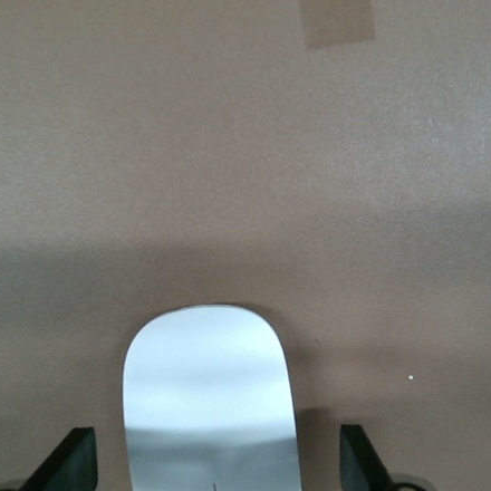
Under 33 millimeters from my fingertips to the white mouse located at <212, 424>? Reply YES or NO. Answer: YES
